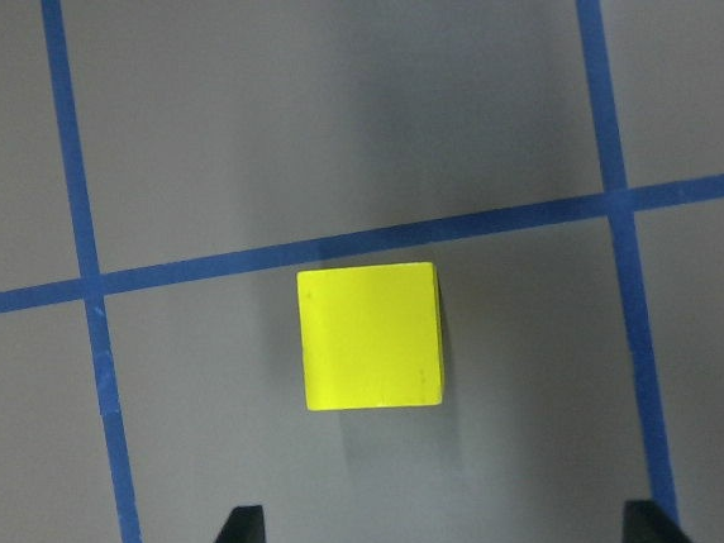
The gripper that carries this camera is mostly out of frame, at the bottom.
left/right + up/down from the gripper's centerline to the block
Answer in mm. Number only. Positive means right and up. (-22, +48)
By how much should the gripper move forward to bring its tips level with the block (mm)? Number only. 54
